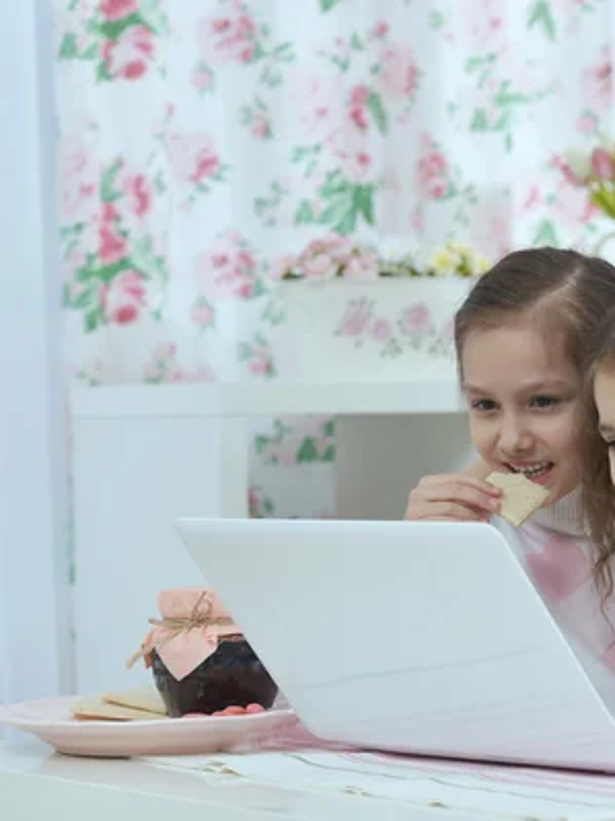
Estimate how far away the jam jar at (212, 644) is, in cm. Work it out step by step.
Opposite edges: (164, 590), (250, 711)
Real size ≈ 11.6 cm
Size in the image = √((250 - 164)² + (711 - 590)²) = 148 px
Focal length ≈ 3570 px
Depth = focal length × real size / size in the image = 3570 × 11.6 / 148 = 279.8 cm
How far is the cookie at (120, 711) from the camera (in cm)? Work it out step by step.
Opposite edges: (71, 712), (167, 715)
Real size ≈ 7.3 cm
Size in the image = √((167 - 71)² + (715 - 712)²) = 96 px
Depth = focal length × real size / size in the image = 3570 × 7.3 / 96 = 271.5 cm
